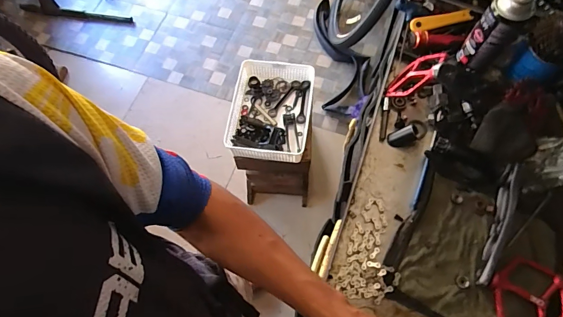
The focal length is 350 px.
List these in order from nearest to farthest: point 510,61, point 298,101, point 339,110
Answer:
point 510,61 → point 298,101 → point 339,110

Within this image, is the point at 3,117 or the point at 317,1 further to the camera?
the point at 317,1

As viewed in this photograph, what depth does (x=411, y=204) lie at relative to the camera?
603mm

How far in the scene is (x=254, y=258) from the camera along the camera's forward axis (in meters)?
0.409

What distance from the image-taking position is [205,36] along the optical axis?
1.875 metres

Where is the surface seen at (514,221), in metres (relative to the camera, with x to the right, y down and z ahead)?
(0.378, 0.102, 0.576)

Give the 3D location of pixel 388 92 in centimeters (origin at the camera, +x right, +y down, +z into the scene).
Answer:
(20.2, -12.5, 67.3)

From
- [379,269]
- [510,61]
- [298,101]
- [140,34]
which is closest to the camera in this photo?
[379,269]

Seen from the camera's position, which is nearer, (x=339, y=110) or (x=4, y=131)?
(x=4, y=131)

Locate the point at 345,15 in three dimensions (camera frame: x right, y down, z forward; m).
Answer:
(0.338, -0.759, 1.885)

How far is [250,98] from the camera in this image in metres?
1.215

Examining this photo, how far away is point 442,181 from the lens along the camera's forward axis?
60.6 cm

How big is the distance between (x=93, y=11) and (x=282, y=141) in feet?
4.811

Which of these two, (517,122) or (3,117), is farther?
(517,122)

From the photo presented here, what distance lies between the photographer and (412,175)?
2.038 feet

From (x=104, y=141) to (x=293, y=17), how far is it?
1.797 meters

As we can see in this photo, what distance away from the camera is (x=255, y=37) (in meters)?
1.813

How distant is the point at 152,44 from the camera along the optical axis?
1.836 m

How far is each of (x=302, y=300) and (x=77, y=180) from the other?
0.277 m

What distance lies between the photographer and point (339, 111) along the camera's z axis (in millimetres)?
1624

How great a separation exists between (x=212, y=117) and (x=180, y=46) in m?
0.449

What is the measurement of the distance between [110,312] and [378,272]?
0.423 meters

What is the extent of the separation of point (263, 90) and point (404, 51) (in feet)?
1.936
